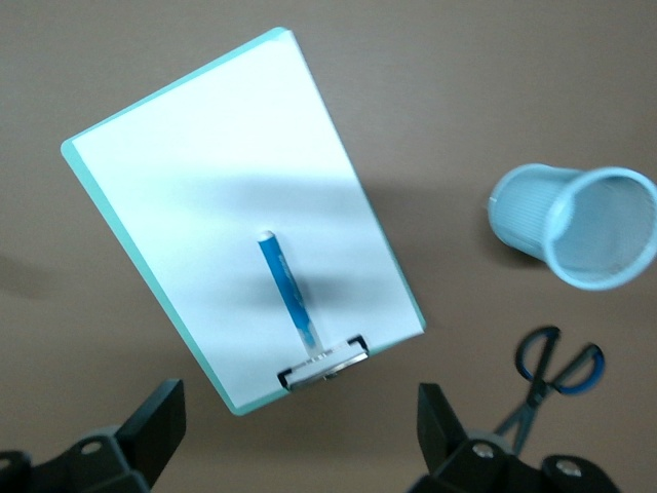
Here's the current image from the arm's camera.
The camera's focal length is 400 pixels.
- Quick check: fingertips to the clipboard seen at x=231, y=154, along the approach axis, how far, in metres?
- 0.203 m
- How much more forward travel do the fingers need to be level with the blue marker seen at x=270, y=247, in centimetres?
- 20.3 cm
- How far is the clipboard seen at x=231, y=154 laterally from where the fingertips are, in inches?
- left by 3.0 in
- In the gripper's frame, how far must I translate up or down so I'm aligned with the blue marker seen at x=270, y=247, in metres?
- up by 0.038 m
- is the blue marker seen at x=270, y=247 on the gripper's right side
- no
